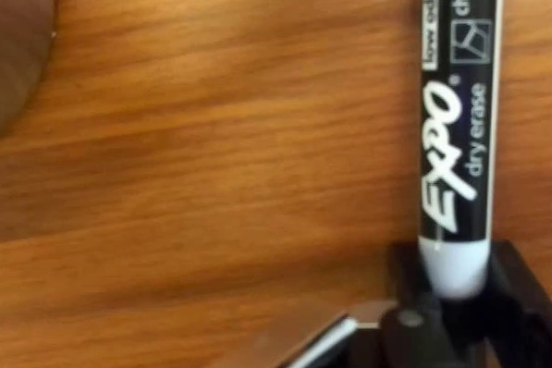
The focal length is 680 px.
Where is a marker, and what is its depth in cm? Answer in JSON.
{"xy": [460, 100], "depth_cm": 14.0}
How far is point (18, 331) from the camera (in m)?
0.193
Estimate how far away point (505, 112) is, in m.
0.167
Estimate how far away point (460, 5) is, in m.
0.135
